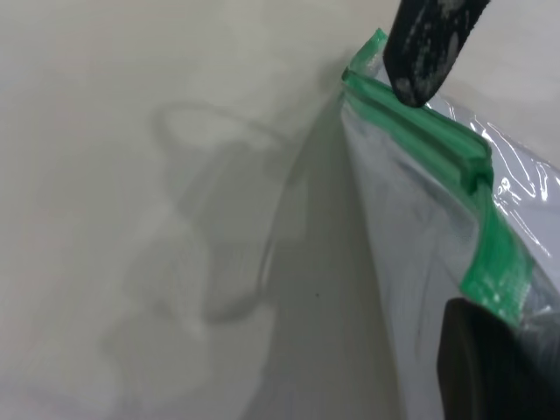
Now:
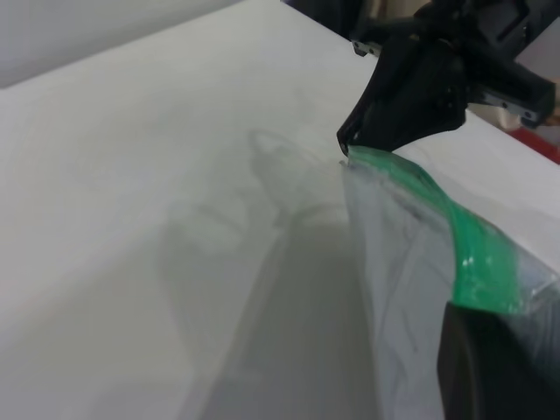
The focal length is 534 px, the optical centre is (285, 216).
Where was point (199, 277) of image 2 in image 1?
[110, 189]
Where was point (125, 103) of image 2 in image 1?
out of view
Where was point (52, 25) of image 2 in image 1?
out of view
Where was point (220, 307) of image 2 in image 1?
[141, 225]
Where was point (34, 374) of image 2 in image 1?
out of view
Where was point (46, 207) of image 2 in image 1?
out of view
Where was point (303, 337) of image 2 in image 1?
[252, 247]
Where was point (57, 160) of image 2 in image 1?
out of view
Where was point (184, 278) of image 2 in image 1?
[88, 193]
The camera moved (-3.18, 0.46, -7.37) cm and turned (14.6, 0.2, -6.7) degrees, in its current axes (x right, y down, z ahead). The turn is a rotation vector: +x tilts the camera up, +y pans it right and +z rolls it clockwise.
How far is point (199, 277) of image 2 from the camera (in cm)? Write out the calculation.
Match in image 1: (110, 189)
Lens distortion: small
Without the rotation = (110, 189) rotated by (-14.6, -0.2, 6.7) degrees = (102, 305)
Disparity in x = 102 - 199 = -97 px
Pixels from centre = 102 - 285 = -183 px
Depth = (focal length · move right - pixels from centre · move ahead) / disparity = (534 · (-3.18) - (-183) · (-7.37)) / (-97) = (-1698.12 - 1348.71) / (-97) = -3046.83 / (-97) = 31.4 cm
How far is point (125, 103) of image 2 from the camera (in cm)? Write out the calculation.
Match in image 1: out of view, so can't triangulate
Estimated depth ≈ 41.3 cm
